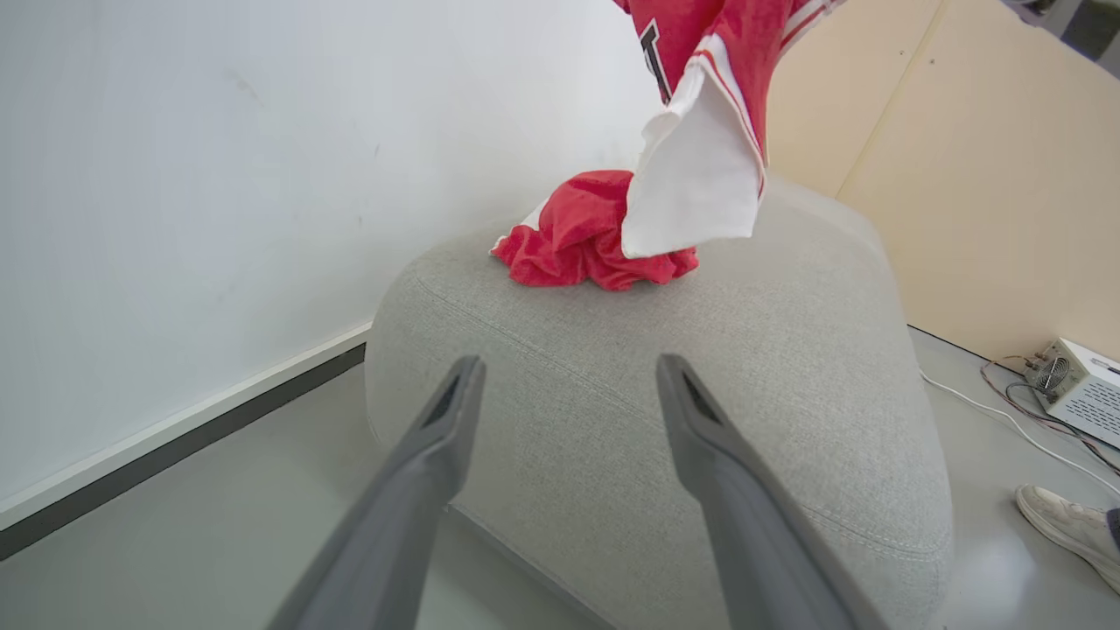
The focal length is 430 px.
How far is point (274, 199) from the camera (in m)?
0.489
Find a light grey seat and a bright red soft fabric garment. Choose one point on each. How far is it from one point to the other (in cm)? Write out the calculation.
Light grey seat: pixel (780, 318), depth ≈ 42.4 cm
Bright red soft fabric garment: pixel (557, 252), depth ≈ 36.9 cm
Gap in the image plane ≈ 22.8 cm
Depth gap = 42.4 - 36.9 = 5.5 cm
Distance = √(gap in the image plane² + depth gap²) = √(22.8² + 5.5²) = 23.5 cm
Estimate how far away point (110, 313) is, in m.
0.398
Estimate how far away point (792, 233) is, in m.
0.631
